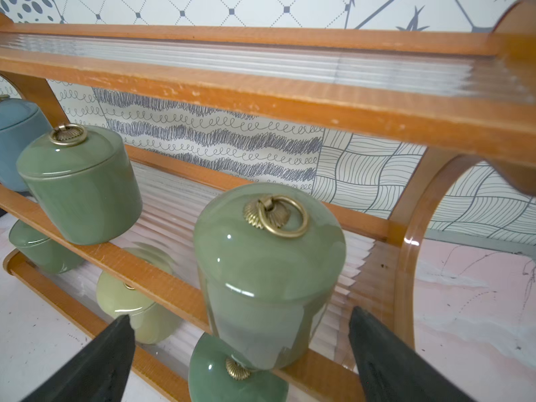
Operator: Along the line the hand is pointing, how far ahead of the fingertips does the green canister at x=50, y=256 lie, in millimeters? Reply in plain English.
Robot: Measured along the approach axis, the fingertips are short of the green canister at x=50, y=256 by 186 mm.
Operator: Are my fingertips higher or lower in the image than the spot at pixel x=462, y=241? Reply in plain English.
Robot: The fingertips are lower in the image.
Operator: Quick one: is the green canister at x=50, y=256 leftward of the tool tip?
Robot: Yes.
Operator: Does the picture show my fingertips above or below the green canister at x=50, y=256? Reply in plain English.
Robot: In the picture, the fingertips are below the green canister at x=50, y=256.
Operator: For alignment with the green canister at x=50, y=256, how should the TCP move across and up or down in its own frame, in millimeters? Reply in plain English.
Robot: The alignment correction needed for the green canister at x=50, y=256 in the tool frame is 272 mm to the left and 125 mm down.
